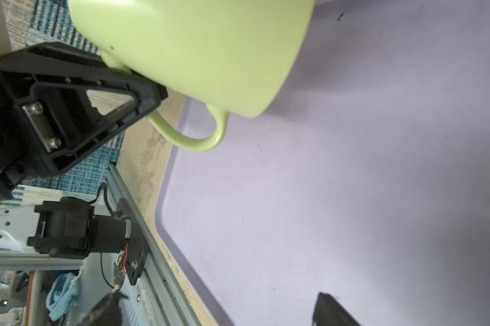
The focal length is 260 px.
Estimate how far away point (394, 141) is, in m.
0.149
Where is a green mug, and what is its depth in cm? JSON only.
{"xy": [193, 12], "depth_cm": 10.8}
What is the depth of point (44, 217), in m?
0.391
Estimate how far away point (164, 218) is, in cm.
37.5
